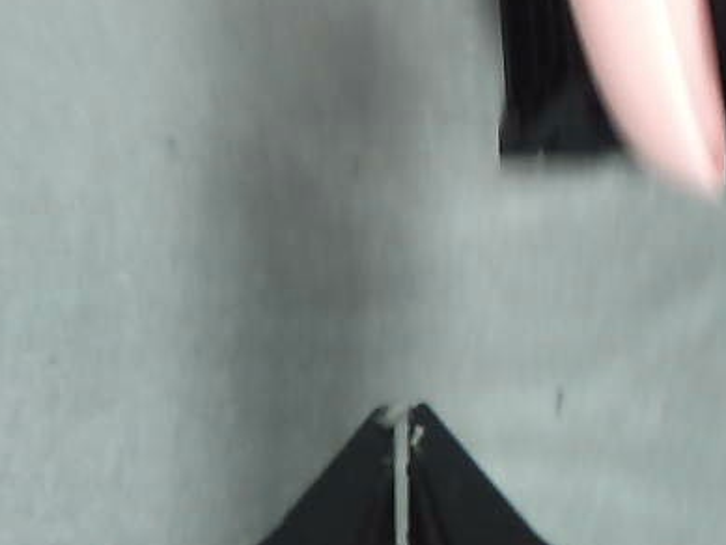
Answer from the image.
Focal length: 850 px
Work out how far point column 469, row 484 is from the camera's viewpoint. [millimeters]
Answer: 97 mm.
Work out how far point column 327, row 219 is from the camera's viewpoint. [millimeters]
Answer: 337 mm.
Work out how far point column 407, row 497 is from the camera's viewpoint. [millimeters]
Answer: 121 mm.
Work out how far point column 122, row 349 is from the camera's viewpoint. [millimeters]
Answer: 316 mm.
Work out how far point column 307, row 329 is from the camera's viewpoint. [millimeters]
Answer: 325 mm.
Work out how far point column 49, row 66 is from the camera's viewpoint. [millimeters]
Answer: 339 mm.
